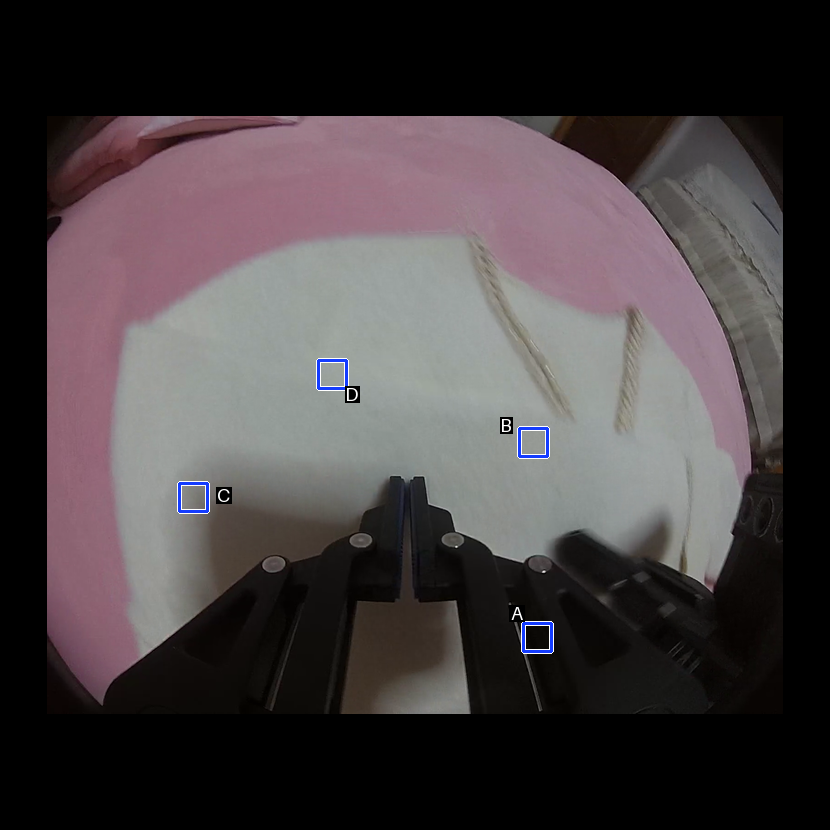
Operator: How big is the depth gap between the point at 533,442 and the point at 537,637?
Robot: 9.2 centimetres
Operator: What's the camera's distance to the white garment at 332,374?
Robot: 12.7 centimetres
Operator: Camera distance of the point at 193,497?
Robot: 9.6 centimetres
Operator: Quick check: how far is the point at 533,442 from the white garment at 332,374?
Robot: 10.7 centimetres
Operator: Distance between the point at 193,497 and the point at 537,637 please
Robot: 13.9 centimetres
